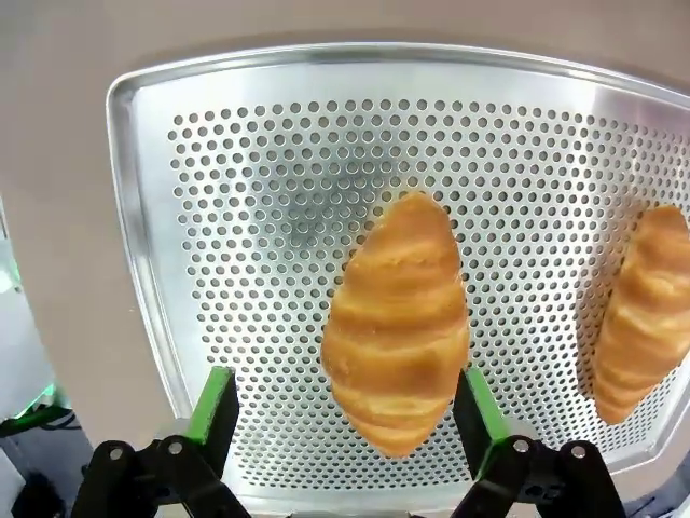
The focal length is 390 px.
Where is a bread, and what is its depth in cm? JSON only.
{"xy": [396, 334], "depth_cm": 15.9}
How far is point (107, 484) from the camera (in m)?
0.069
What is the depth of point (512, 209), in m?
0.182
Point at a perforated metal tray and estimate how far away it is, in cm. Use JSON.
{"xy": [260, 161], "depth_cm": 17.4}
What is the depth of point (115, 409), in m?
0.240
